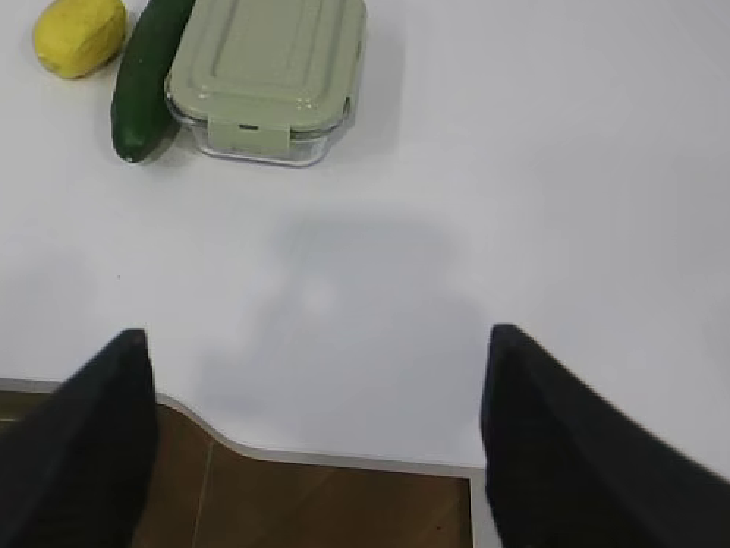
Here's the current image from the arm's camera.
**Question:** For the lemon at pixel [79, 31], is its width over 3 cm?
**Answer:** yes

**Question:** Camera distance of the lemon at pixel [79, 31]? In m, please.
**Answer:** about 0.453 m

